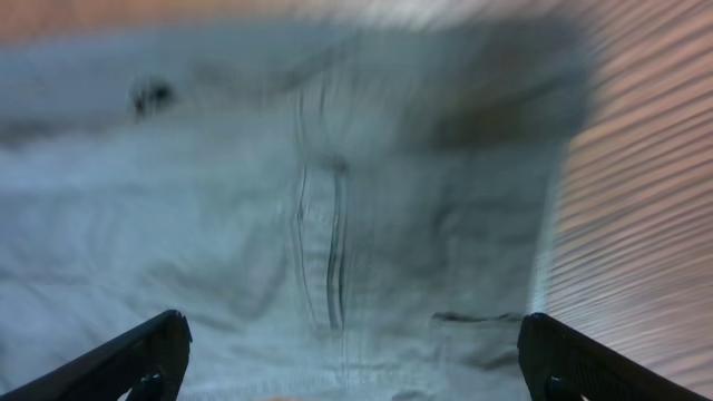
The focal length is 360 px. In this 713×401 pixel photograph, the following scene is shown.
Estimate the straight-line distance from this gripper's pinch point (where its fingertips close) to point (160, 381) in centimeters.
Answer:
4.7

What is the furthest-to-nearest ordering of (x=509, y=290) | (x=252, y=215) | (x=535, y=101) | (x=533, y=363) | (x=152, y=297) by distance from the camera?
1. (x=152, y=297)
2. (x=252, y=215)
3. (x=509, y=290)
4. (x=535, y=101)
5. (x=533, y=363)

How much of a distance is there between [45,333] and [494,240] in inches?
15.31

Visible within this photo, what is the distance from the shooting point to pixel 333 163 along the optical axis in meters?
0.216

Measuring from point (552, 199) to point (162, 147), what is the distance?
24.3 cm

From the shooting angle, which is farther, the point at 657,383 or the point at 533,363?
the point at 533,363

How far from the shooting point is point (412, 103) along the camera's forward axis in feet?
0.645

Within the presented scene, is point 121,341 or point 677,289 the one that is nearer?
point 121,341

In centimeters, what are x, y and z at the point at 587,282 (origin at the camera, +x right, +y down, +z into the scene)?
(13.1, 4.7, 20.0)

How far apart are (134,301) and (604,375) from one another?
31.6 cm

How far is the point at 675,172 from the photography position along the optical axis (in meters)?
0.176

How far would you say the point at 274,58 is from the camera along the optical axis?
0.683ft

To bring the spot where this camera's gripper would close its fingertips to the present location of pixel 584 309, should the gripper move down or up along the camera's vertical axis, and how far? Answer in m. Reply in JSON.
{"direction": "down", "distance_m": 0.028}

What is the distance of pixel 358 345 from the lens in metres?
0.247

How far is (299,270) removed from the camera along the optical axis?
24.2 centimetres

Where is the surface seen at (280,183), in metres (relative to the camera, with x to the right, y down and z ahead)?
(-0.046, -0.010, 0.228)

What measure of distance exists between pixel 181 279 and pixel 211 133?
0.115 meters

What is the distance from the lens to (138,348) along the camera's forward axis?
0.074 metres

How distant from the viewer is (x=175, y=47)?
0.221 meters

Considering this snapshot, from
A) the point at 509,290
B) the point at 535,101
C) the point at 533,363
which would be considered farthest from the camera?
the point at 509,290

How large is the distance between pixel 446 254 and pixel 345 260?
0.062m

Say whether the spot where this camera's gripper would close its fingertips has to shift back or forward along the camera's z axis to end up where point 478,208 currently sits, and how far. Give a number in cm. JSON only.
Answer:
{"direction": "forward", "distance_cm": 10.8}

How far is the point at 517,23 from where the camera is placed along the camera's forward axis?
0.575 feet

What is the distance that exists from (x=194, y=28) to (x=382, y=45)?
115 mm

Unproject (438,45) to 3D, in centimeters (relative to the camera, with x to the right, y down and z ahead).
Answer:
(4.4, -7.9, 18.6)

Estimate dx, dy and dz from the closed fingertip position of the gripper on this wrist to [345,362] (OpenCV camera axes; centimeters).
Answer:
(-0.5, 8.0, 15.8)

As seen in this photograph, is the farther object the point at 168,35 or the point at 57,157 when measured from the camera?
the point at 57,157
